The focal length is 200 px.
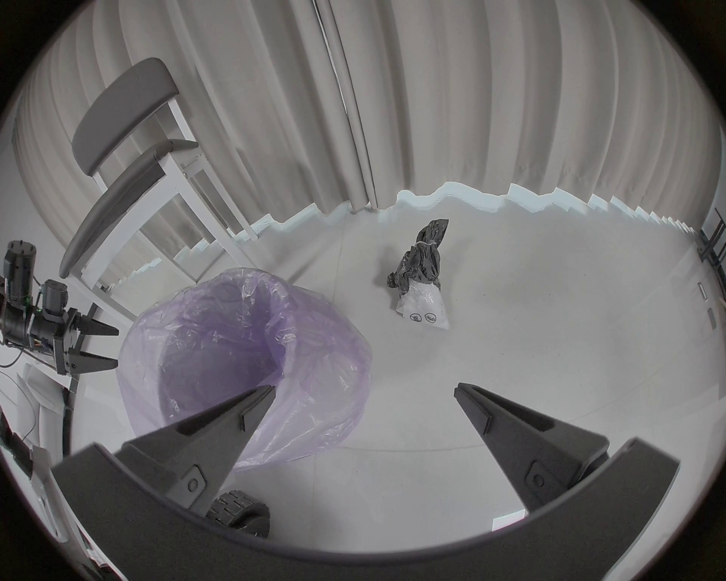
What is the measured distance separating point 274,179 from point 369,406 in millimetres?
729

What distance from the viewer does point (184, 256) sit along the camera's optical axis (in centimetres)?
86.6

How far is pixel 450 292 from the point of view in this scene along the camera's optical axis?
42.2 cm

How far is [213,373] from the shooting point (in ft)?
0.78

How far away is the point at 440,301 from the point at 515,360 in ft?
0.63

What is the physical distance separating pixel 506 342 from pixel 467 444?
205mm

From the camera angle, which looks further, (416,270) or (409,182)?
(409,182)

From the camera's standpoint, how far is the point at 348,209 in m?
0.71

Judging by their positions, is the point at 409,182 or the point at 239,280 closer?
the point at 239,280

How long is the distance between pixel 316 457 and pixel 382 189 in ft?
2.25

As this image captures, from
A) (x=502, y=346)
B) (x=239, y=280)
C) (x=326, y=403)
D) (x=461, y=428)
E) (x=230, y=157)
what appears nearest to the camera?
(x=326, y=403)

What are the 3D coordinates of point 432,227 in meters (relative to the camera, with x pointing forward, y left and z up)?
(0.295, -0.111, 0.103)

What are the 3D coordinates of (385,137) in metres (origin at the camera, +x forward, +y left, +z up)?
(0.445, -0.062, 0.417)

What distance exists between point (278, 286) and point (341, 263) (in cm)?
35.2

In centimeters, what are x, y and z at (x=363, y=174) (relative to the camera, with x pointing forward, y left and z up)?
(53.5, -0.1, 35.2)

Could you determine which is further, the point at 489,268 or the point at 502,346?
the point at 489,268

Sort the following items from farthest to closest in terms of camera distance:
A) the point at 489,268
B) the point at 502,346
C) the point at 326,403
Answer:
1. the point at 489,268
2. the point at 502,346
3. the point at 326,403

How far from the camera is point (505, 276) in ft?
1.35

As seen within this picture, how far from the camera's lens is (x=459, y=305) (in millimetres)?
399

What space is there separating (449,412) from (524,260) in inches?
16.46

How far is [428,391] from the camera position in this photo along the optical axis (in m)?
0.32

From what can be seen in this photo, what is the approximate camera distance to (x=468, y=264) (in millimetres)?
454

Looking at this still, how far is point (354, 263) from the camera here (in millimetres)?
538
